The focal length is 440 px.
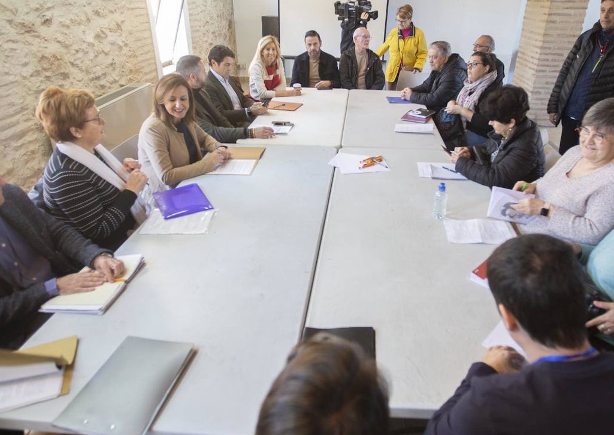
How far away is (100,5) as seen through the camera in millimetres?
3799

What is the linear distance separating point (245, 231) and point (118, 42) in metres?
3.08

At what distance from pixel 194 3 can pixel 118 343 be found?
5.72m

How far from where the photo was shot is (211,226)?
210 cm

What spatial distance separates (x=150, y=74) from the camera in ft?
15.9

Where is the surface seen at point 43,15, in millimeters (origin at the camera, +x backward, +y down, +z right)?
(-3072, -1423, -1854)

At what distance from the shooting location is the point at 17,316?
1526mm

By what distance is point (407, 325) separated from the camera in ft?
4.87

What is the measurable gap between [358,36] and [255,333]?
4.35 m

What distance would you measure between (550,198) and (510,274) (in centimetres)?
130

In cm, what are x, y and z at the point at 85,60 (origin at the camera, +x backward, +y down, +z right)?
(-360, -129, -183)

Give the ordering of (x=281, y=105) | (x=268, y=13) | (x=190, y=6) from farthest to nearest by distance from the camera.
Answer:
(x=268, y=13), (x=190, y=6), (x=281, y=105)

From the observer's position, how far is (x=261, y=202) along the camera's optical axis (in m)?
2.34

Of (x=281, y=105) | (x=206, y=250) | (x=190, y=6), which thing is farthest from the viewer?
(x=190, y=6)

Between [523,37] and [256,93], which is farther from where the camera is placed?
[523,37]

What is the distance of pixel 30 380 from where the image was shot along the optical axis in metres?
1.23

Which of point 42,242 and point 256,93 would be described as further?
point 256,93

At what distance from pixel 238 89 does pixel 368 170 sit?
2.15 m

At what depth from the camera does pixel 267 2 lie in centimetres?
758

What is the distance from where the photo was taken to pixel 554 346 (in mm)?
1024

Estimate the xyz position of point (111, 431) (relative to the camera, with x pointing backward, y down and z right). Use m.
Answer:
(-1.08, 0.54, -0.49)

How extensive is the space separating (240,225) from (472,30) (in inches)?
262

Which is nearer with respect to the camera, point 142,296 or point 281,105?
point 142,296
